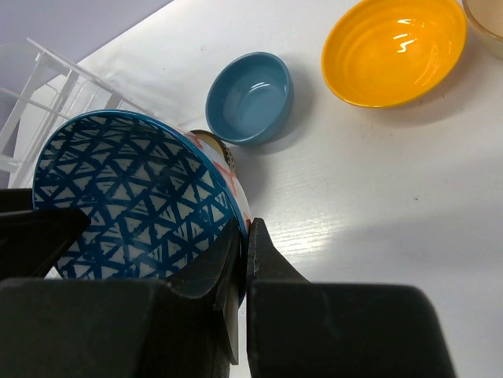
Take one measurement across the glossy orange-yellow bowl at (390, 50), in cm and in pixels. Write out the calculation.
Real size ≈ 12.5 cm
Opposite edges: (322, 53), (460, 53)
Apparent size = 460 − 322 = 138 px
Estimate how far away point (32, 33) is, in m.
0.615
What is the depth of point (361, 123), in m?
0.336
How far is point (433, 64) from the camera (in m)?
0.287
